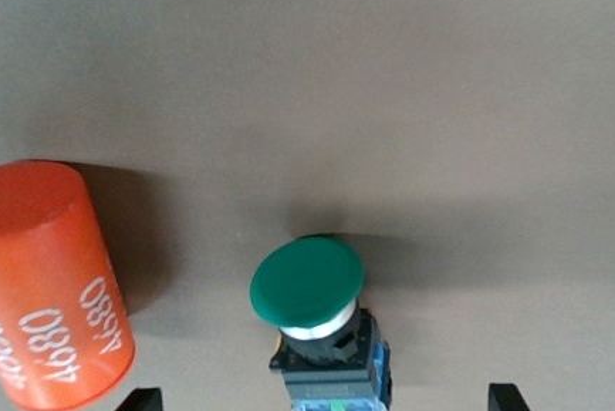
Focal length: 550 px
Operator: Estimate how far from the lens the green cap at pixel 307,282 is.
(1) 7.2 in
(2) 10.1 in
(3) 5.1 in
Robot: 1
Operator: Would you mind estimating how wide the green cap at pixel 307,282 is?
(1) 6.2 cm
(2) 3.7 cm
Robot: 2
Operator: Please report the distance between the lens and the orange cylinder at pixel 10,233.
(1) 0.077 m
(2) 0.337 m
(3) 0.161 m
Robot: 3
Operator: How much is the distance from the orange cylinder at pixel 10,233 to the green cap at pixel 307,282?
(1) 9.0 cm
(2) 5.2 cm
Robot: 1
